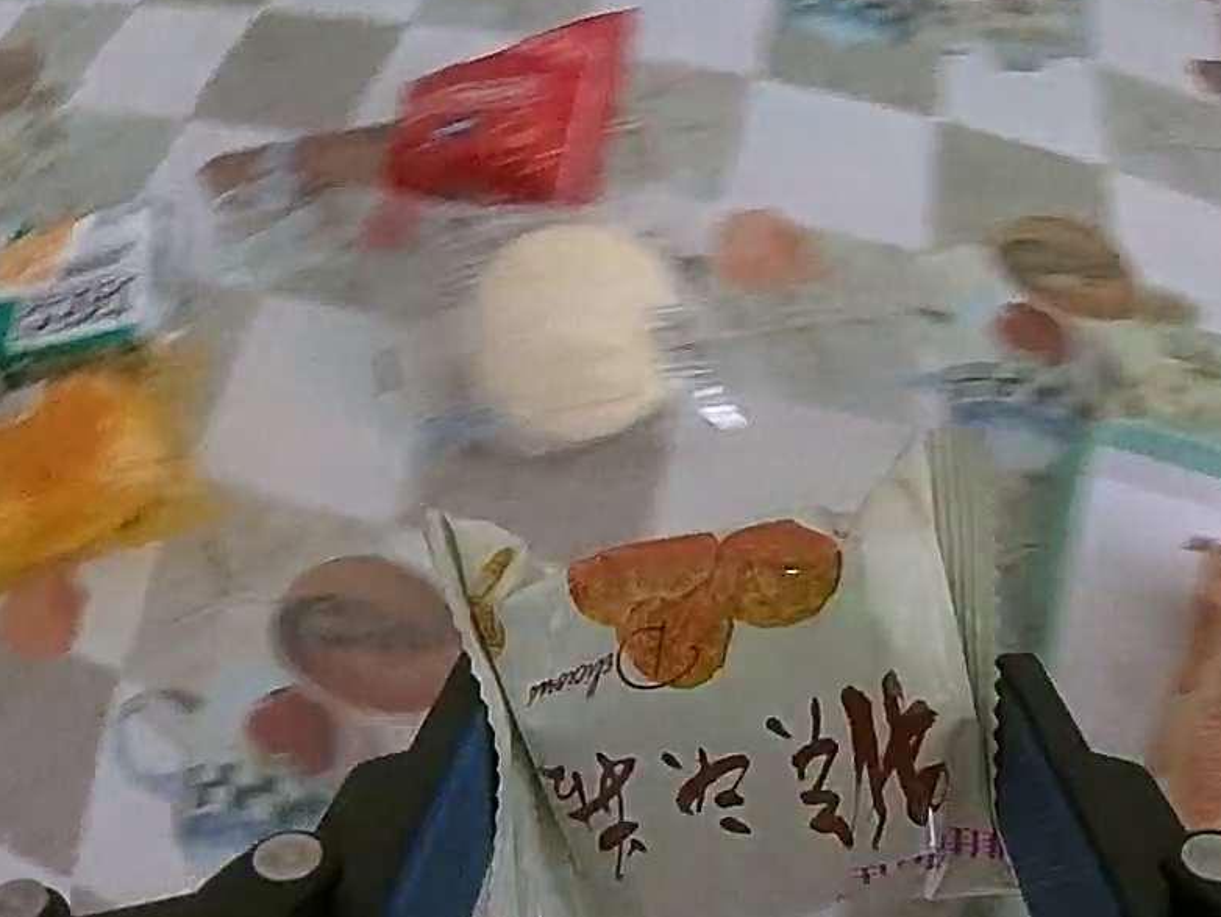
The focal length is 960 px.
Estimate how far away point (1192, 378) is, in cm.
29.6
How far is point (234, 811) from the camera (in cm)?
20.7
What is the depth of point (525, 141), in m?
0.245
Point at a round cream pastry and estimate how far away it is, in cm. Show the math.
Location: (567, 308)
Opposite edges: (572, 224), (572, 446)
Span in pixels = 446 − 224 = 222 px
Real span ≈ 5.8 cm
Distance = focal length × real span / span in pixels = 960 × 5.8 / 222 = 25.1 cm
